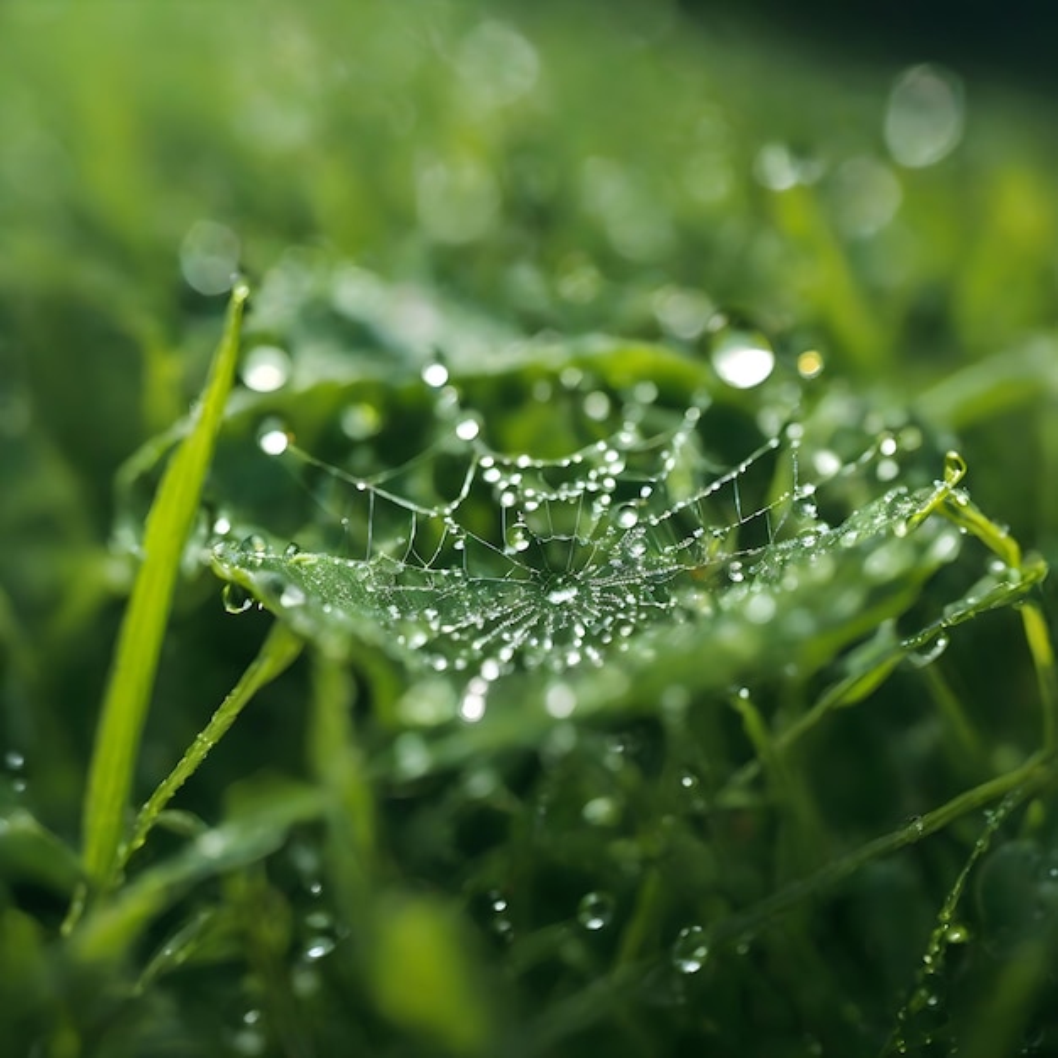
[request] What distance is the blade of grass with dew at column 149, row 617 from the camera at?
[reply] 14.9cm
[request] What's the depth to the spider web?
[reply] 16.4cm
